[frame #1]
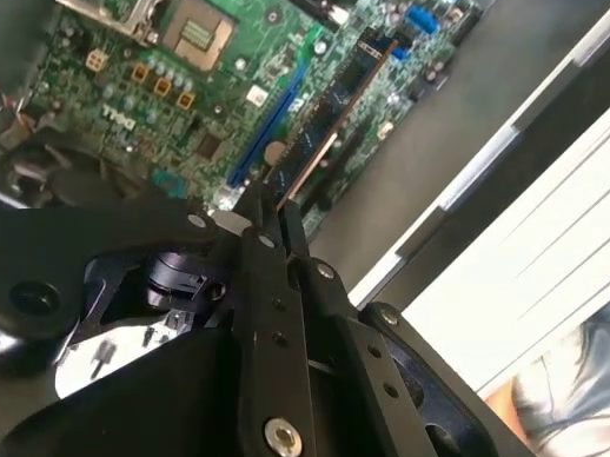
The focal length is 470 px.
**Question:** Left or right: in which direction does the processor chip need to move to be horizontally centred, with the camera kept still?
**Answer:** right

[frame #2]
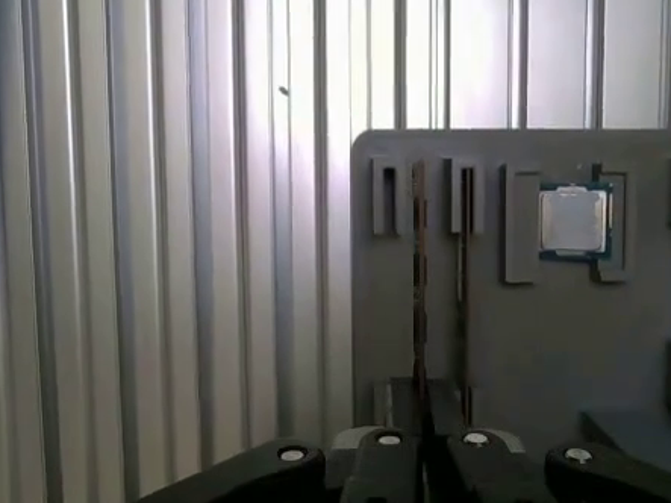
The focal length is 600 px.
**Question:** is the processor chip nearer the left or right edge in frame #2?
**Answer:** right

